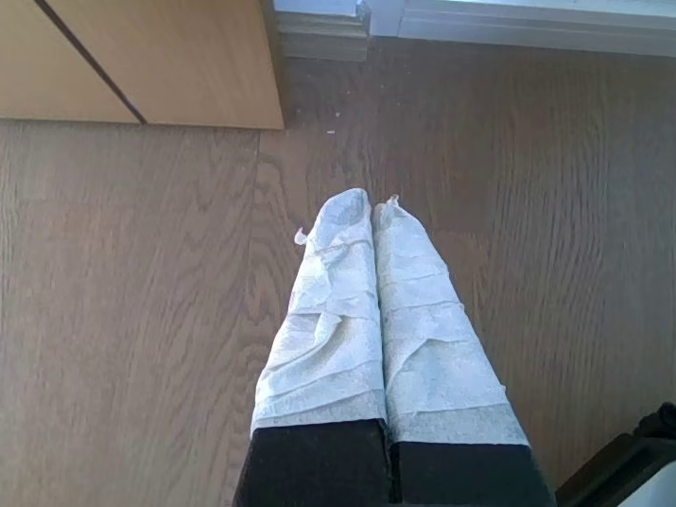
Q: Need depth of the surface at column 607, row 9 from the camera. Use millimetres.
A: 659 millimeters.
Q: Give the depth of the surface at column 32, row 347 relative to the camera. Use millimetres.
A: 657 millimeters.
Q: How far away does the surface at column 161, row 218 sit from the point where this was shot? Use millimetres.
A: 682 millimeters.
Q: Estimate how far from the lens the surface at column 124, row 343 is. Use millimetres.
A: 662 millimeters.
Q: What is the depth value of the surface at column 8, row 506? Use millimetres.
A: 638 millimeters.
